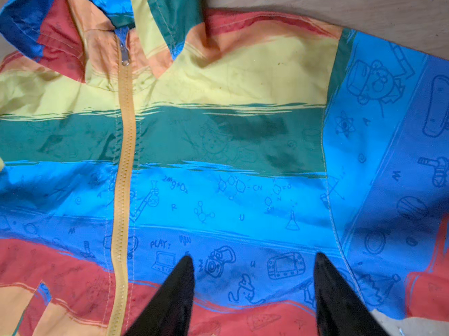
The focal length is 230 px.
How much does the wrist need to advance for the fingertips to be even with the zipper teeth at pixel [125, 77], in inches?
7.0
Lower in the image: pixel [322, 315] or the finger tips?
pixel [322, 315]
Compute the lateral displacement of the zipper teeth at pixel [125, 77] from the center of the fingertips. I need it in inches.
left: 5.1
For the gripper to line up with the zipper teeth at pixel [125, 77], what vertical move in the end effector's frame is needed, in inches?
up: 1.3
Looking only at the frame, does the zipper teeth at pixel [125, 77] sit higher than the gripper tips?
yes
